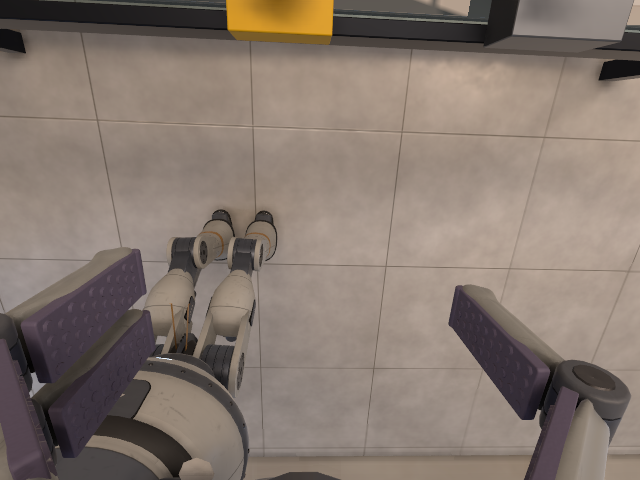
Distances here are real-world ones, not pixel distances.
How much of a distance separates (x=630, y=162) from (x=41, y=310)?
1790mm

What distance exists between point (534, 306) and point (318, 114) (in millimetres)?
1293

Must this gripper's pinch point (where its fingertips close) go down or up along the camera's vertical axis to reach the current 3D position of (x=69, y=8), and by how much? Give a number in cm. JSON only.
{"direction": "up", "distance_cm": 28.5}

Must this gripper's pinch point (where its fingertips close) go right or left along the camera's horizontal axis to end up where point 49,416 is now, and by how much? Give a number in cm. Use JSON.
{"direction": "left", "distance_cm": 6.8}

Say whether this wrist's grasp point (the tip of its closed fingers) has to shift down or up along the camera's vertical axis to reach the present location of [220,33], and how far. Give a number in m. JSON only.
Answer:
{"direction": "up", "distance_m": 0.276}

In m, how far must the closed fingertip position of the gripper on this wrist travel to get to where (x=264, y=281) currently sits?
1.307

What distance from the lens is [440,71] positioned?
3.748ft

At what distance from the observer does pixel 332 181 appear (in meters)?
1.265

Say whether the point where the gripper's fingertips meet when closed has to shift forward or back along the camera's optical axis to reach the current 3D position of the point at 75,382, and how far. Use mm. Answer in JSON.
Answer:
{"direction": "back", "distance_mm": 38}

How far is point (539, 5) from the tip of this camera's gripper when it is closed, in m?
0.400

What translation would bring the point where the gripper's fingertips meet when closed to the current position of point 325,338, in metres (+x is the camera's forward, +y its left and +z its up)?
(1.391, -0.032, -0.436)

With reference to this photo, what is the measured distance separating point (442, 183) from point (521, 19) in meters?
0.990

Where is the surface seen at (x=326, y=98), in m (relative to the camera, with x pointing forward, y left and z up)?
(1.160, -0.023, 0.505)

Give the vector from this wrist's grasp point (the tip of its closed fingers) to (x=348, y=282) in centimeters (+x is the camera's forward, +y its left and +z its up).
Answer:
(129.2, -13.1, -16.1)

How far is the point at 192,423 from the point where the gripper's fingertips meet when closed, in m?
0.406

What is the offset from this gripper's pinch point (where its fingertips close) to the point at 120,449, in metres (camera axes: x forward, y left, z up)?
(0.244, 0.223, -0.216)

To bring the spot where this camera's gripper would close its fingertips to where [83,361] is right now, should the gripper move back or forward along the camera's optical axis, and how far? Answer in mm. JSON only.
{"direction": "back", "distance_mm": 31}

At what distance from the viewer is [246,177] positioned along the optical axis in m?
1.248

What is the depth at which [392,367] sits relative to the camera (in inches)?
62.77

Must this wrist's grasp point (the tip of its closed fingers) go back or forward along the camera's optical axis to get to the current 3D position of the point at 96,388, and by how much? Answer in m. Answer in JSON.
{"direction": "back", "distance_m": 0.033}
